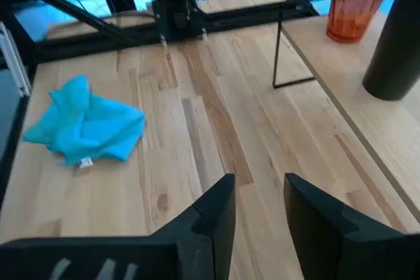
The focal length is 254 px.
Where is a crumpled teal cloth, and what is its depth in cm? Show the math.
Location: (83, 128)
Edges: (65, 163), (104, 98)
Span in the image = sqrt((104 - 65)**2 + (163 - 98)**2) = 76 px
Actual span ~ 13.7 cm
Depth = focal length * actual span / span in the image = 254 * 13.7 / 76 = 45.8 cm
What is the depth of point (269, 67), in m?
0.611
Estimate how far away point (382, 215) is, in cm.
39.8
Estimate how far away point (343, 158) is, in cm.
45.8
